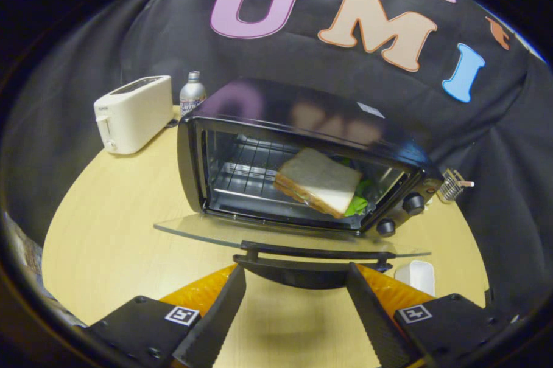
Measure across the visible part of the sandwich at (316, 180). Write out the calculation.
Physical size ≈ 11.0 cm
Edges: (283, 164), (352, 198)
Size in pixels = √((352 − 283)² + (198 − 164)²) = 77 px
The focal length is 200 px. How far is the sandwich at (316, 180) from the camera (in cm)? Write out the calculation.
Depth = focal length × physical size / size in pixels = 200 × 11.0 / 77 = 28.6 cm
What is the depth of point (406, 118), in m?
0.623
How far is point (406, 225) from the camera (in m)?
0.422
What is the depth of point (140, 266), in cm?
19.6
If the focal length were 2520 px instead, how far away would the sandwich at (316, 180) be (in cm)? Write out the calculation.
Depth = focal length × physical size / size in pixels = 2520 × 11.0 / 77 = 360.0 cm
